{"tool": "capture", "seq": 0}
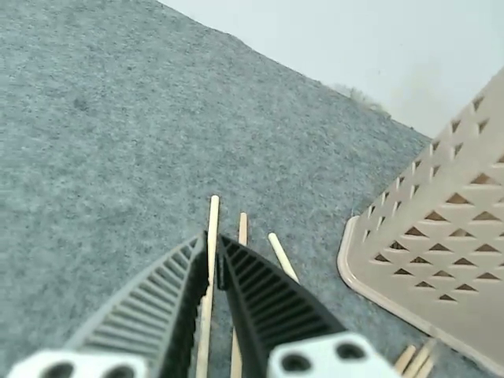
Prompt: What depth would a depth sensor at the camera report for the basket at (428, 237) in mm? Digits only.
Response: 197

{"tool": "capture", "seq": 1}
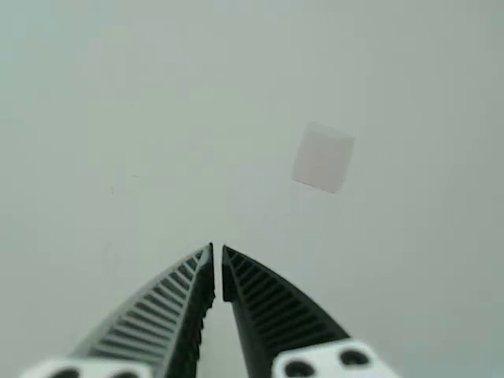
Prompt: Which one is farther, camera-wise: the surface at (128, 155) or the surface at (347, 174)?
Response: surface at (347, 174)

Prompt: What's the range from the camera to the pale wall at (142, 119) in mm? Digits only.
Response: 299

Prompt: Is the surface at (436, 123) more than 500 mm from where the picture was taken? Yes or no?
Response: No.

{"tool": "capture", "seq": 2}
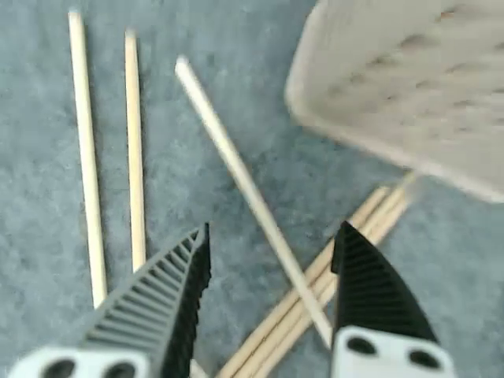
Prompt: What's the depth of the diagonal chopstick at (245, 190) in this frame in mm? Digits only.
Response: 178

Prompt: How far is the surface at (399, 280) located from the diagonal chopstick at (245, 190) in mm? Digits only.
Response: 97

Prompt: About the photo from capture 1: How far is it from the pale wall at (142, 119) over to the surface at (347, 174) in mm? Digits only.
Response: 201

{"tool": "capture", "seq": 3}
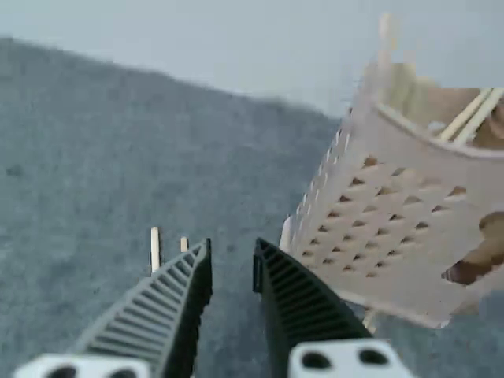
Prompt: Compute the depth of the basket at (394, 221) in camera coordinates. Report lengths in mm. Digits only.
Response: 207

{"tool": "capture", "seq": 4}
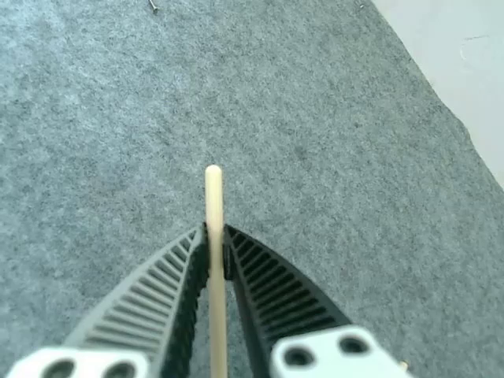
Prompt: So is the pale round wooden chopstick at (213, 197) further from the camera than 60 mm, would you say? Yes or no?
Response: Yes.

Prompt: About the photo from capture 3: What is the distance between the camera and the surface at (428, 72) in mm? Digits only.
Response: 403

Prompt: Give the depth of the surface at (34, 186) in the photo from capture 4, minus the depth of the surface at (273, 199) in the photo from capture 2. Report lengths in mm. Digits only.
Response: -26

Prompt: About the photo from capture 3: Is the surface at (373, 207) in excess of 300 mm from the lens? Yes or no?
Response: No.

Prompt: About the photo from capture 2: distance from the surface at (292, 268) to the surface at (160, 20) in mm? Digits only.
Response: 138

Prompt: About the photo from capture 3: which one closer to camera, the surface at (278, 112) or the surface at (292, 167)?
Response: surface at (292, 167)

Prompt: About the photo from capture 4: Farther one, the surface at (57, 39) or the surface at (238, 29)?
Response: surface at (238, 29)

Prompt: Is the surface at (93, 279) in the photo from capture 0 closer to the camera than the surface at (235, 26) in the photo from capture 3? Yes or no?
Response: Yes.

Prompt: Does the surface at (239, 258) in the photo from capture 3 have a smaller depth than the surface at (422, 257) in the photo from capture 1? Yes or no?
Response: Yes.

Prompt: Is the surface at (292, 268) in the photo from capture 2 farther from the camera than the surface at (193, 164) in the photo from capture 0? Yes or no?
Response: No.

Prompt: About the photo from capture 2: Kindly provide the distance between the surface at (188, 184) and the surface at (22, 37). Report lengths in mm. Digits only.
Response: 100

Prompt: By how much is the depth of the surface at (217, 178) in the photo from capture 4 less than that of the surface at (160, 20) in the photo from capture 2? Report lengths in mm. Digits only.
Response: 41

